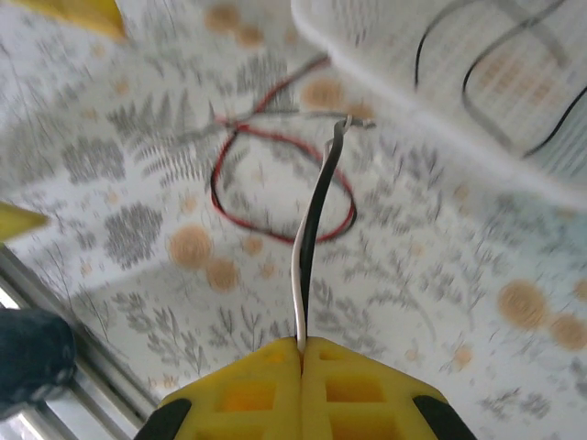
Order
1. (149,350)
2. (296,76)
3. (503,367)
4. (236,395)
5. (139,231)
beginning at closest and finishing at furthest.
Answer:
(236,395) → (503,367) → (149,350) → (139,231) → (296,76)

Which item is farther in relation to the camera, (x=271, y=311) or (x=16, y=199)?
(x=16, y=199)

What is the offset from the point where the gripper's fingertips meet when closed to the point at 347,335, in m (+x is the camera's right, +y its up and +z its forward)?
(0.042, -0.063, 0.209)

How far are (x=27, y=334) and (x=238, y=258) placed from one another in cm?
16.9

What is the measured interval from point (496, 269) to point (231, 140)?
0.881ft

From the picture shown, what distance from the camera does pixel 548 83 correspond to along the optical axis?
0.333 m

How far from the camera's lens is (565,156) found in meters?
0.309

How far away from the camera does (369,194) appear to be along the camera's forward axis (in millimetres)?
329

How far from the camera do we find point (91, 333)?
31.9 cm

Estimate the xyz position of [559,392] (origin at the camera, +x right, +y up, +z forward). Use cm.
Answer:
(20.8, -13.7, 28.0)

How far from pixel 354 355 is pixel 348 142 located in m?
0.285

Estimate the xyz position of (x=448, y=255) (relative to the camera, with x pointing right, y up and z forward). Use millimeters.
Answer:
(132, -31, 311)

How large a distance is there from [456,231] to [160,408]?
0.995ft

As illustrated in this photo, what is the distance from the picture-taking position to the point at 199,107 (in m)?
0.363

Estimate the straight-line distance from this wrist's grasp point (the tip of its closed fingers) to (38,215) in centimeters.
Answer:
9.4

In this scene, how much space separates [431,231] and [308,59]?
21.1 centimetres

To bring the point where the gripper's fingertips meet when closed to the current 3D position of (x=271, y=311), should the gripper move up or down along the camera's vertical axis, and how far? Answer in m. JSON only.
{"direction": "down", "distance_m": 0.044}

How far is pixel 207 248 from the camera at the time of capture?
12.94 inches

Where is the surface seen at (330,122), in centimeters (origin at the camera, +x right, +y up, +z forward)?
(3.3, 9.5, 34.8)

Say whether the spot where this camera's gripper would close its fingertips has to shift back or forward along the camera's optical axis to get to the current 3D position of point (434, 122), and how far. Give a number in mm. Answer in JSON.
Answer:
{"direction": "forward", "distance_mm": 135}

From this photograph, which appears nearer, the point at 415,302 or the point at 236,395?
the point at 236,395

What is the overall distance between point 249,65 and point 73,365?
1.071 ft

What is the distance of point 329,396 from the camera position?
70 mm

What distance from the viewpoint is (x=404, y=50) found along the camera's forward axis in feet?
1.162

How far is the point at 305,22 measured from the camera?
0.252m

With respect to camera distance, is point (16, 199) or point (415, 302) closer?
point (415, 302)

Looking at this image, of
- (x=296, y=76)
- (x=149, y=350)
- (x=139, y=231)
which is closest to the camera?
(x=149, y=350)
